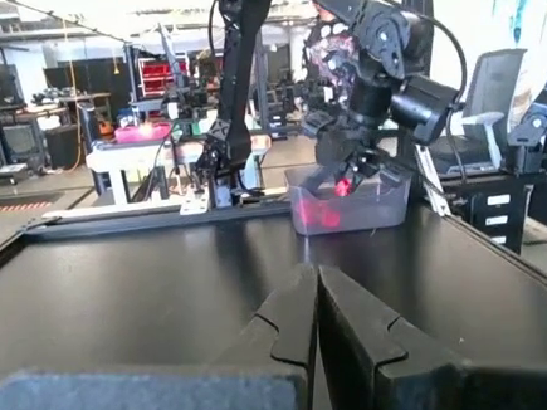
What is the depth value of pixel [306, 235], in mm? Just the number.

637

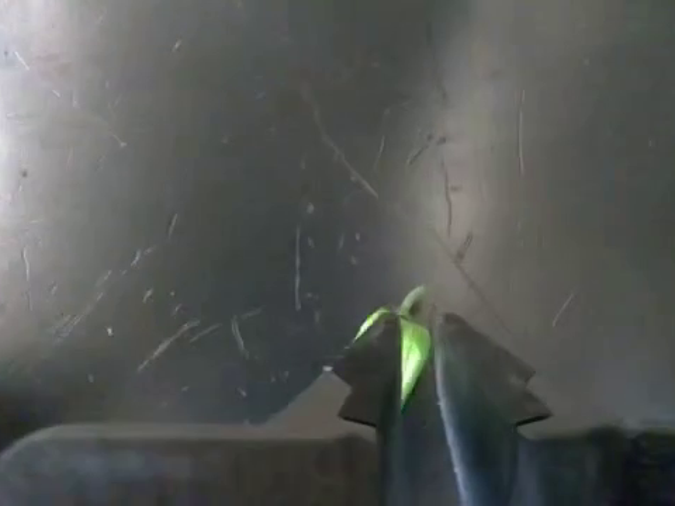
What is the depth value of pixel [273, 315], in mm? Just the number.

172

